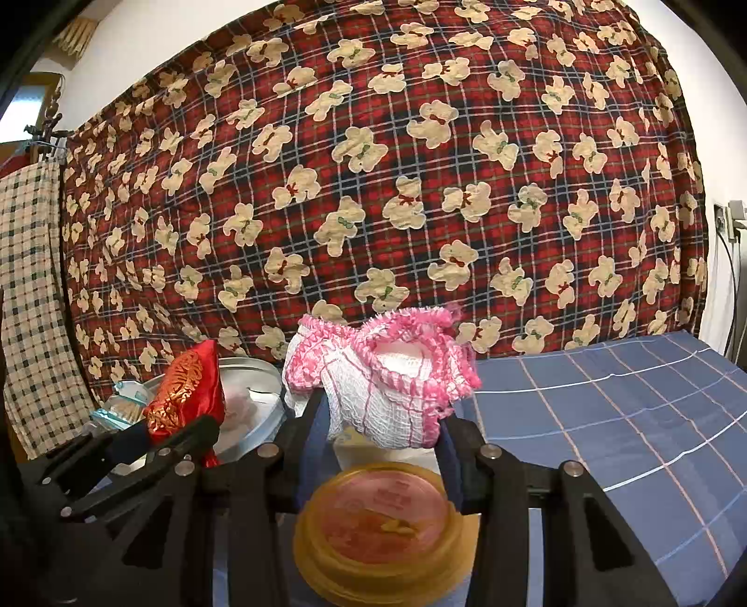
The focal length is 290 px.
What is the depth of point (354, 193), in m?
0.37
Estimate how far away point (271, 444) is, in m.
0.08
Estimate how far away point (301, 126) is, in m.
0.34
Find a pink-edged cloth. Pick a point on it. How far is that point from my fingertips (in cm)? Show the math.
Where the fingertips would meet: pixel (379, 400), depth ≈ 12.9 cm
Pink-edged cloth: pixel (392, 376), depth ≈ 10.0 cm
Forward = object depth − fingertip depth = 10.0 − 12.9 = -2.9 cm
Right of the fingertips ≈ 0.4 cm
Down from the fingertips ≈ -1.7 cm
Distance = √(forward² + right² + down²) = √((-2.9)² + 0.4² + (-1.7)²) = 3.4 cm
